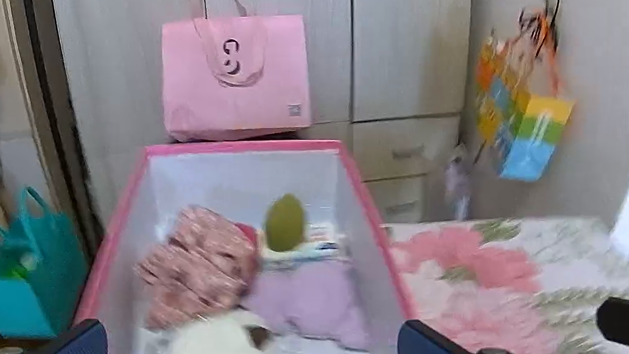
Looking at this image, is the green egg-shaped sponge at x=284, y=219 too wide for a gripper whose fingers open to 3.2 inches? Answer yes or no. no
in the photo, does the pink tote bag at x=237, y=79 have to go down or up to get to the pink box at x=234, y=178? down
When the pink tote bag at x=237, y=79 is moved to the green egg-shaped sponge at x=284, y=219, is the motion up or down in the image? down
